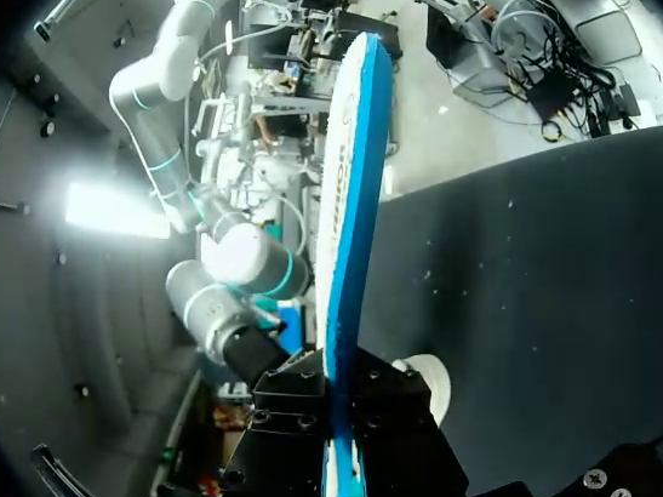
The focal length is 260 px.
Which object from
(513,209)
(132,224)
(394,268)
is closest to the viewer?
(513,209)

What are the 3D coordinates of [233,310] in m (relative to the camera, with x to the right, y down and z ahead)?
(-0.133, 0.083, 0.322)

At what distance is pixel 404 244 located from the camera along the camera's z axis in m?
0.349

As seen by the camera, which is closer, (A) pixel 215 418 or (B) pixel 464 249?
(B) pixel 464 249

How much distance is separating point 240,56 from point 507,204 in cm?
666.1

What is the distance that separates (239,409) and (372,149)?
14.613 feet

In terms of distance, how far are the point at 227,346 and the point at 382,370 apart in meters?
0.271

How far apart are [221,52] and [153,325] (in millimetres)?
5881

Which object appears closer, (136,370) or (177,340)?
(136,370)

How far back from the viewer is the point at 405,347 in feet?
1.090

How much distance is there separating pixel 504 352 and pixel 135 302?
4.623m

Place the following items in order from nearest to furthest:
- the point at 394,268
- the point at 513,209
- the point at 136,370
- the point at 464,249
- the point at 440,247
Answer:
the point at 513,209 → the point at 464,249 → the point at 440,247 → the point at 394,268 → the point at 136,370

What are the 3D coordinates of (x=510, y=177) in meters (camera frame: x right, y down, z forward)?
(0.150, -0.062, 0.172)

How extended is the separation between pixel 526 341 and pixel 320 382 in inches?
6.90

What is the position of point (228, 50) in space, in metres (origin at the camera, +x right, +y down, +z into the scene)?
(-2.468, -4.696, 4.336)

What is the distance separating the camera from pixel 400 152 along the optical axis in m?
1.701

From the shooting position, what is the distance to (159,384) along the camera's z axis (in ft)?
10.812

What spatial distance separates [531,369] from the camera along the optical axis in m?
0.139

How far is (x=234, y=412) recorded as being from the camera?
332.1 cm

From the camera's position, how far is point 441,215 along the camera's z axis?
0.878ft

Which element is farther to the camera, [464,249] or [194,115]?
[194,115]

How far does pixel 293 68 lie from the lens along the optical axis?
1.899 meters

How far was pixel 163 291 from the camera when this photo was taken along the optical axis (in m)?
4.245
